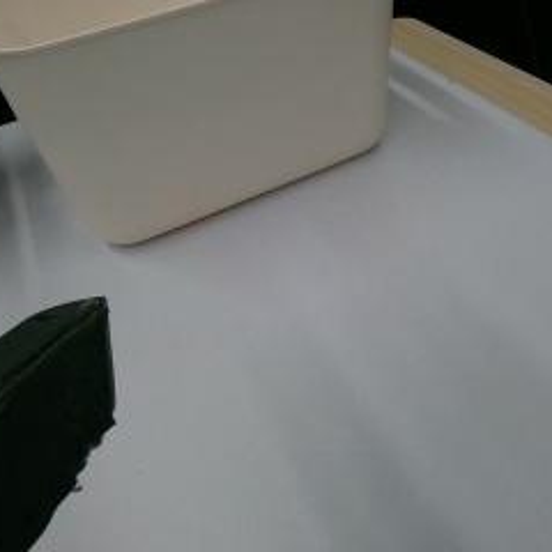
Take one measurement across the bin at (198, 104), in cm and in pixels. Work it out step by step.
Physical size ~ 24.5 cm
Edges: (21, 121), (385, 121)
Size in pixels = 385 - 21 = 364 px
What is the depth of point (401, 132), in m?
0.424
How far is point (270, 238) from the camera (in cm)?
35.1
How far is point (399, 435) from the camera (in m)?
0.247
